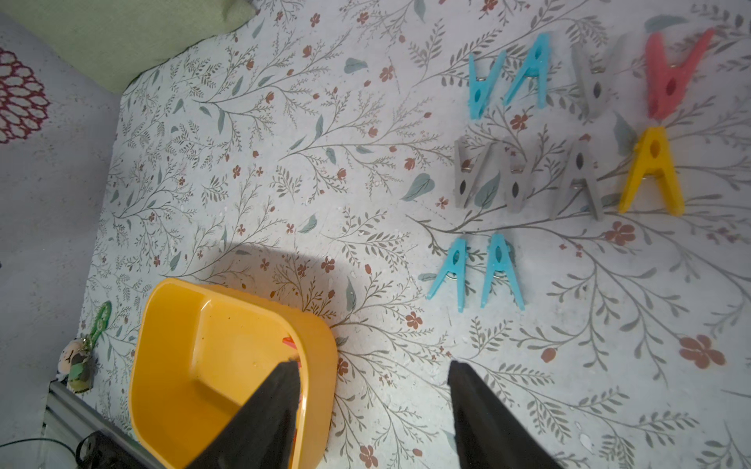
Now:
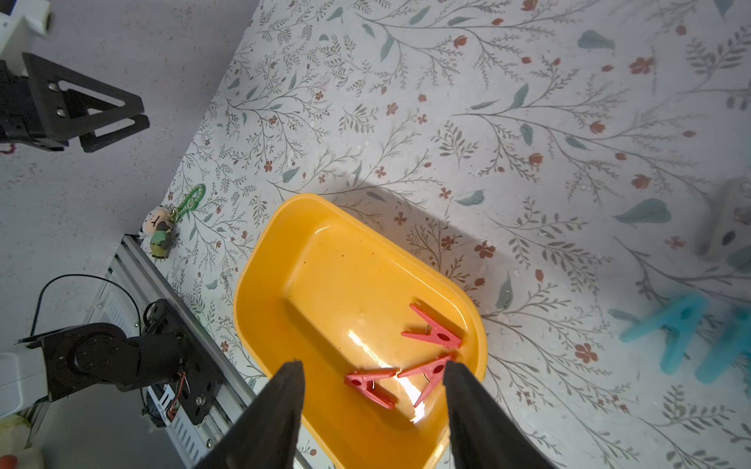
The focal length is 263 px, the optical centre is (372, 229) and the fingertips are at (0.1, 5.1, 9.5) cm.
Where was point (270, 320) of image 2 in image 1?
[180, 408]
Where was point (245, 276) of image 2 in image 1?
[134, 379]
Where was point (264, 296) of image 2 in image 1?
[170, 386]
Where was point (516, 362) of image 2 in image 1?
[372, 352]
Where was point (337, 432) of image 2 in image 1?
out of view
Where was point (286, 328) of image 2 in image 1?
[200, 407]
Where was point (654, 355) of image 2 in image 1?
[453, 300]
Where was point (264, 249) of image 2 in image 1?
[147, 346]
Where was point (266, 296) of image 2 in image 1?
[173, 386]
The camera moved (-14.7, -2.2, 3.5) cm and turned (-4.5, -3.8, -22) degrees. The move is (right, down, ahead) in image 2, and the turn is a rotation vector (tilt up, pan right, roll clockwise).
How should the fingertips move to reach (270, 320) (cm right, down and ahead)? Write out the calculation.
In image 1: (180, 408)
Lens distortion: small
With the camera's turn undone = (180, 408) rotated by (4.5, 3.8, 22) degrees = (168, 299)
Shift in x = 168 − 270 = -102 px
Pixels from centre = 168 − 372 = -204 px
Depth = (focal length × move right − pixels from centre × move ahead) / shift = (263 × (-14.7) − (-204) × 3.5) / (-102) = (-3866.1 − (-714)) / (-102) = -3152.1 / (-102) = 30.9 cm
Right of the camera ≈ -12.0 cm
Down from the camera ≈ 10.0 cm
Offset = (right, down, depth) − fingertips = (-12.0, 10.0, 30.9) − (0.1, 5.1, 9.5) = (-12.1, 4.9, 21.4) cm
Would closing now pinch that exact spot? no
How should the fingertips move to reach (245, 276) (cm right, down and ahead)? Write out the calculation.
In image 1: (134, 379)
Lens distortion: small
With the camera's turn undone = (134, 379) rotated by (4.5, 3.8, 22) degrees = (138, 259)
Shift in x = 138 − 245 = -107 px
Pixels from centre = 138 − 372 = -234 px
Depth = (focal length × move right − pixels from centre × move ahead) / shift = (263 × (-14.7) − (-234) × 3.5) / (-107) = (-3866.1 − (-819)) / (-107) = -3047.1 / (-107) = 28.5 cm
Right of the camera ≈ -13.7 cm
Down from the camera ≈ 4.7 cm
Offset = (right, down, depth) − fingertips = (-13.7, 4.7, 28.5) − (0.1, 5.1, 9.5) = (-13.8, -0.4, 19.0) cm
Would closing now pinch that exact spot? no
